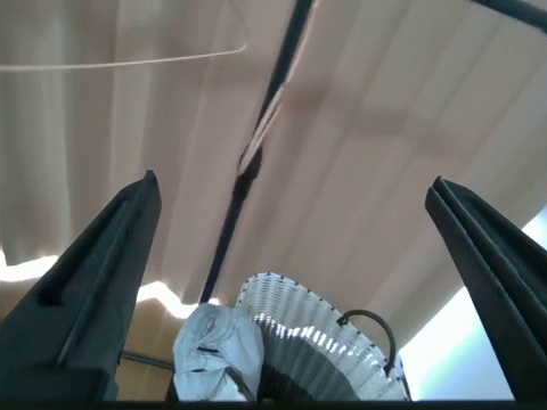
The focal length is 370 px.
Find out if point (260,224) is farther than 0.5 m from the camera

Yes.

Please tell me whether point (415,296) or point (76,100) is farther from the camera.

Point (415,296), it's more distant.

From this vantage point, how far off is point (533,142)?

Approximately 0.898 m.

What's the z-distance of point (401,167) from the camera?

Close to 0.991 m.

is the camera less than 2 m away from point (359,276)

Yes.

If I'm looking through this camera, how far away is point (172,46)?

About 0.757 m from the camera.

